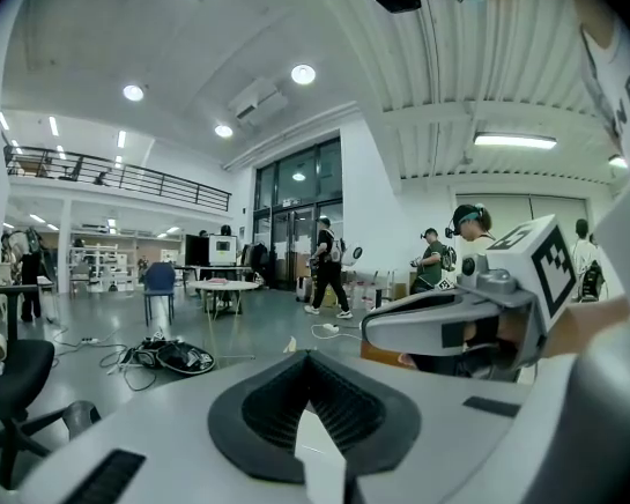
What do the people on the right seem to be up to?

Possibly recording demos with hand-held grippers and headsets.

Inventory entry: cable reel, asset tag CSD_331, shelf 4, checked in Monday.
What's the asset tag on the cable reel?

The cable reel's asset tag is CSD_331.

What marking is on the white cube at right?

Black-and-white square fiducial markers.

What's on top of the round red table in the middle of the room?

The round table is white, not red.

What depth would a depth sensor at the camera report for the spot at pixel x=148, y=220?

4.36 meters

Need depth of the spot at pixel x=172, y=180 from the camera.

4.55 meters

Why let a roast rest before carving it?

Resting helps the meat hold on to its juices when it's cut.

